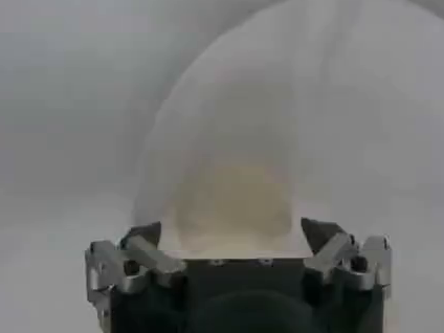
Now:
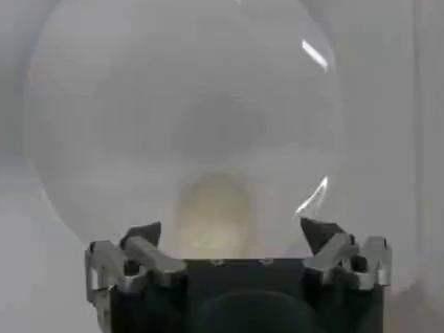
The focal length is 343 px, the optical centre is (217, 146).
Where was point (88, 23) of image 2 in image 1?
[221, 85]
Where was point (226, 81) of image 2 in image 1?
[379, 167]
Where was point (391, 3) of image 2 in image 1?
out of view
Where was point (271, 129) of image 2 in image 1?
[429, 234]
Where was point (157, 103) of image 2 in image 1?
[289, 189]
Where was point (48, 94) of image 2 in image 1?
[163, 172]
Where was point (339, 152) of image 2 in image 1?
out of view
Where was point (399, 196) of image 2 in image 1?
out of view
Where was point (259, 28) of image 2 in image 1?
[433, 102]
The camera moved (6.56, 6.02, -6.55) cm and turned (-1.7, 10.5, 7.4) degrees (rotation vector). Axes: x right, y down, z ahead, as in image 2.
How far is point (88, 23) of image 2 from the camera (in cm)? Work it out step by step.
Match in image 1: (221, 85)
Lens distortion: small
Without the rotation = (221, 85) rotated by (1.7, -10.5, -7.4) degrees = (149, 77)
Parallax in x = 149 - 88 = 61 px
Pixels from centre = 149 - 217 = -68 px
Depth = (focal length × move right - pixels from centre × move ahead) / parallax = (343 × 6.56 - (-68) × (-6.55)) / 61 = (2250.08 - 445.4) / 61 = 1804.68 / 61 = 29.6 cm
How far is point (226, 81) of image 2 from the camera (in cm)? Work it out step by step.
Match in image 1: (379, 167)
Lens distortion: small
Without the rotation = (379, 167) rotated by (1.7, -10.5, -7.4) degrees = (308, 140)
Parallax in x = 308 - 226 = 82 px
Pixels from centre = 308 - 217 = 91 px
Depth = (focal length × move right - pixels from centre × move ahead) / parallax = (343 × 6.56 - 91 × (-6.55)) / 82 = (2250.08 - (-596.05)) / 82 = 2846.13 / 82 = 34.7 cm
